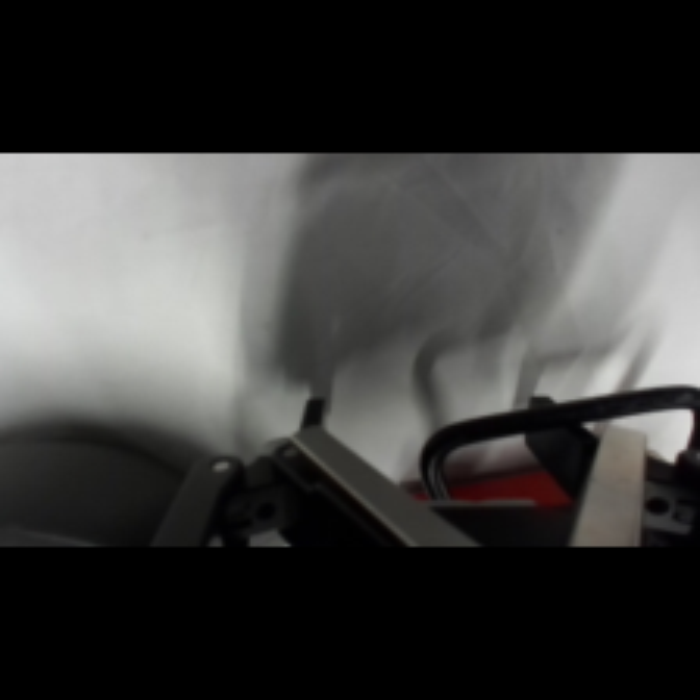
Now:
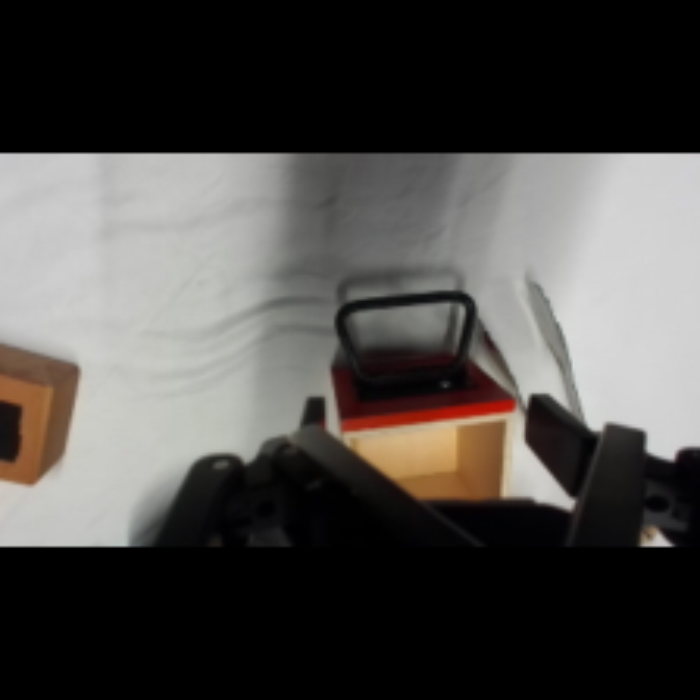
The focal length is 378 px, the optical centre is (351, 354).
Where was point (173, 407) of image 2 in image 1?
out of view
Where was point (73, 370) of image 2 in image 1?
out of view
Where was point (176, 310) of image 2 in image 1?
out of view
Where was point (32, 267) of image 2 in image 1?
out of view
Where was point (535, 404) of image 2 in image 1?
on the gripper
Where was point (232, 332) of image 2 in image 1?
out of view
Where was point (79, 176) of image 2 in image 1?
out of view
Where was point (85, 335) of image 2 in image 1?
out of view
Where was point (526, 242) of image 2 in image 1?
out of view
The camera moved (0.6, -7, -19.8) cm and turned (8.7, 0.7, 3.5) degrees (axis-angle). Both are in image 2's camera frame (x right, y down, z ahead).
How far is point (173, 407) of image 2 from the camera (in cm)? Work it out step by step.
Same point in image 1: out of view, so can't triangulate
Estimated depth ~ 31.7 cm
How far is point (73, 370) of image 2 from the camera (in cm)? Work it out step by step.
Same point in image 1: out of view, so can't triangulate
Estimated depth ~ 29.1 cm
